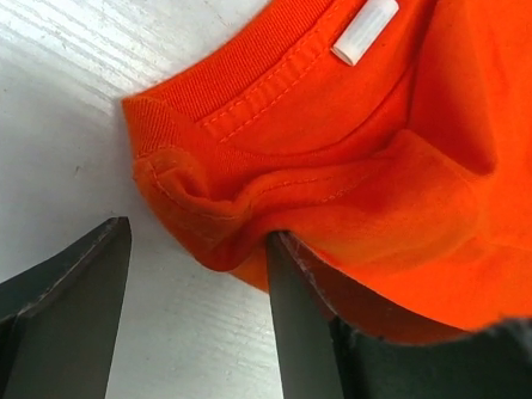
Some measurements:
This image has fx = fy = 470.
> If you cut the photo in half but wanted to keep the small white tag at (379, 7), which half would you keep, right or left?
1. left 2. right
2
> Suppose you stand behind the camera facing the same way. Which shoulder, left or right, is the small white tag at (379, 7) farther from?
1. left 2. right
1
